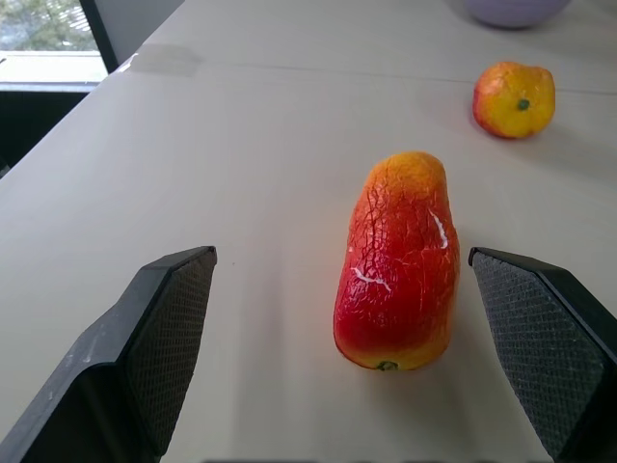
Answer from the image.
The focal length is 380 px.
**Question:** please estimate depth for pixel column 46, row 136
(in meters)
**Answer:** 0.264 meters.

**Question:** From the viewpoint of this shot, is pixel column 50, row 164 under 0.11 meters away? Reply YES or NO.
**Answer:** NO.

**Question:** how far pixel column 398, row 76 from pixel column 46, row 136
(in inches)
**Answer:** 10.7 inches.

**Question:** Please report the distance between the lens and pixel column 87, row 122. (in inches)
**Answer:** 10.8 inches.

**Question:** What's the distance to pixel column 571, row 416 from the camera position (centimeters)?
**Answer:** 6.3 centimeters.

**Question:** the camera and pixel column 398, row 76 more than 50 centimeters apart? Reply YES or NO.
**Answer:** NO.

